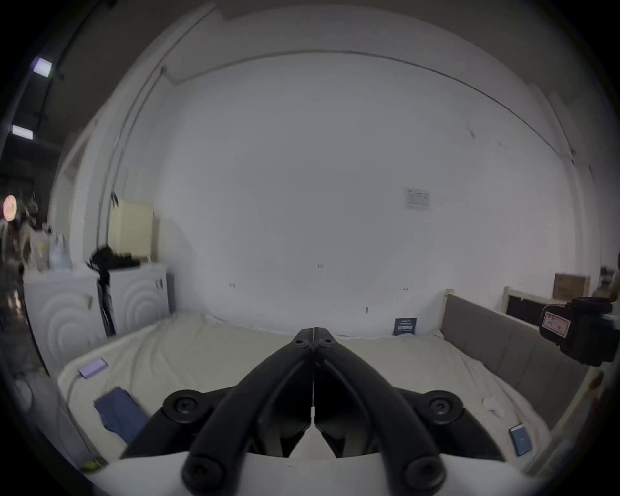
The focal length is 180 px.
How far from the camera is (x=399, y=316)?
1171mm

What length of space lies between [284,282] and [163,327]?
2.875 feet

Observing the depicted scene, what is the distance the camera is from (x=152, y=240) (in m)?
1.372

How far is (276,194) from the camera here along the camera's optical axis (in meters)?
1.249

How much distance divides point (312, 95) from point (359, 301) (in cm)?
169.0

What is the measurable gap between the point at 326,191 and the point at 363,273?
611mm

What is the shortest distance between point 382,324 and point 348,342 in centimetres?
31.2

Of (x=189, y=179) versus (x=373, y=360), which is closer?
(x=373, y=360)

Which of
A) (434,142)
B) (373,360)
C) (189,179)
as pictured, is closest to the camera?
(373,360)

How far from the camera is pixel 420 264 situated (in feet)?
3.821

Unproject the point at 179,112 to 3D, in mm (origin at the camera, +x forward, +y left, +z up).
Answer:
(1332, 1463, 1531)

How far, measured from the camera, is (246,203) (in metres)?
1.269

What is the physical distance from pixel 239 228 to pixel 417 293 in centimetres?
137.5

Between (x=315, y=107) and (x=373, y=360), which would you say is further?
(x=315, y=107)

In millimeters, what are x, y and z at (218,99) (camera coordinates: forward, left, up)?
(1285, 917, 1493)

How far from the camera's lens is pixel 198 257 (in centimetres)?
131.2

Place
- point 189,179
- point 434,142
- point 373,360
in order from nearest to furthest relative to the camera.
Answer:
point 373,360 → point 434,142 → point 189,179

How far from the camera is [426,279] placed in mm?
1158

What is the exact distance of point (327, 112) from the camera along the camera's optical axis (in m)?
1.209

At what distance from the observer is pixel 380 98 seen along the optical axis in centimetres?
117.1

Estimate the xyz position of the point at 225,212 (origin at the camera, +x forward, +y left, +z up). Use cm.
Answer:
(128.6, 64.1, 27.1)

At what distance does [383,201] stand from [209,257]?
4.465ft
